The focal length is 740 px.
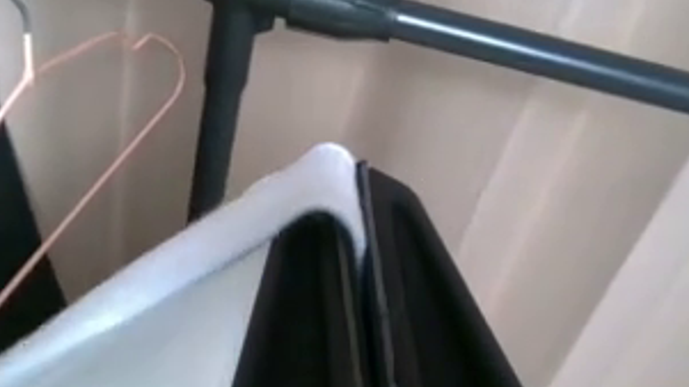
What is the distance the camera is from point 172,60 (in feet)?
2.054

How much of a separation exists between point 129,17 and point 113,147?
0.477ft

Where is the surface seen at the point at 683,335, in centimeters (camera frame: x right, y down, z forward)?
(32.8, 13.9, 74.2)

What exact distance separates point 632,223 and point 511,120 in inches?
5.85

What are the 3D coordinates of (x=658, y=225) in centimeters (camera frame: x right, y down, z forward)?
(26.1, 2.8, 64.2)

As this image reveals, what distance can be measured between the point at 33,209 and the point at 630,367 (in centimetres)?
61.1

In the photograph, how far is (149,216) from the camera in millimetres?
740

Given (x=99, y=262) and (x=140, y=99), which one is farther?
(x=99, y=262)

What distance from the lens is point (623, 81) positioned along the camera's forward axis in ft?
1.180

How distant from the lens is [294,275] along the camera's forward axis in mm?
106

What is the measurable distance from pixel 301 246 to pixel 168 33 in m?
0.543

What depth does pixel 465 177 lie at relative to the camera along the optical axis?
0.642m

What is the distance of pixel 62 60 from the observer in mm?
606

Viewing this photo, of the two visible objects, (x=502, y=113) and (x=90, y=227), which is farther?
(x=90, y=227)

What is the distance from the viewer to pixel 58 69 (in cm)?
62.5

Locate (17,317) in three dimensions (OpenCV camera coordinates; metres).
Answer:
(-0.317, 0.120, 0.699)

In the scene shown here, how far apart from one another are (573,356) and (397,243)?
0.682 m

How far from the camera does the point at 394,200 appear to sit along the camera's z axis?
119mm

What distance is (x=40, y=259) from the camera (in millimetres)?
685

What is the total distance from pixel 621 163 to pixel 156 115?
1.306 feet
